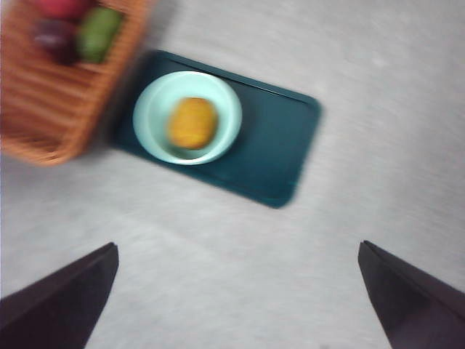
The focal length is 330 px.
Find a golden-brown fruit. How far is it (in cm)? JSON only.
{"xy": [193, 122], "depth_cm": 39.8}
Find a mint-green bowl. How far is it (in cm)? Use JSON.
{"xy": [152, 116], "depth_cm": 40.9}
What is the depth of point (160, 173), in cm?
44.0
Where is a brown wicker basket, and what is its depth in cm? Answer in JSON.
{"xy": [51, 101], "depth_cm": 46.8}
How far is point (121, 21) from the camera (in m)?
0.447
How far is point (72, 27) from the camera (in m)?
0.444
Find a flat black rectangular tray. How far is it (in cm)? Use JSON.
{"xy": [268, 153], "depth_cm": 43.3}
